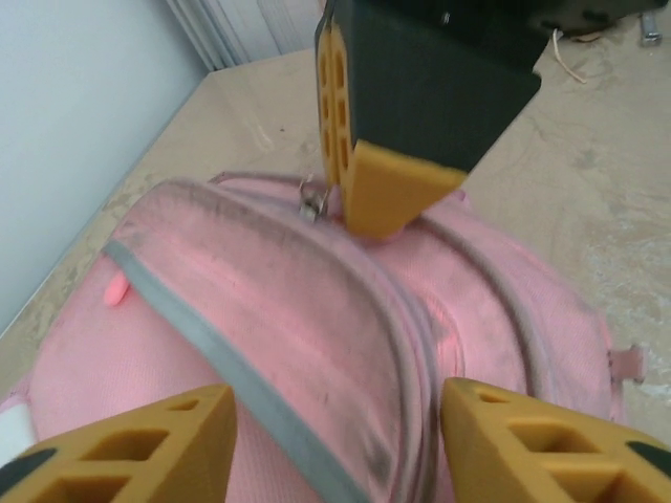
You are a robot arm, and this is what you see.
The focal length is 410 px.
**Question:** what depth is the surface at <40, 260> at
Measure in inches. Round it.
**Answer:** Approx. 22 in

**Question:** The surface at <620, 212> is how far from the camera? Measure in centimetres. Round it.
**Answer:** Approx. 29 cm

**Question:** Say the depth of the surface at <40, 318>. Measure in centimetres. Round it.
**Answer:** Approx. 46 cm

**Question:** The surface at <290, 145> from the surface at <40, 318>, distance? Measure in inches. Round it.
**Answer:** Approx. 14 in

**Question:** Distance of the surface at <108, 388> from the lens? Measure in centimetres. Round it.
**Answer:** Approx. 20 cm

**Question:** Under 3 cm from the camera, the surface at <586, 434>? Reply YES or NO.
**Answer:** NO

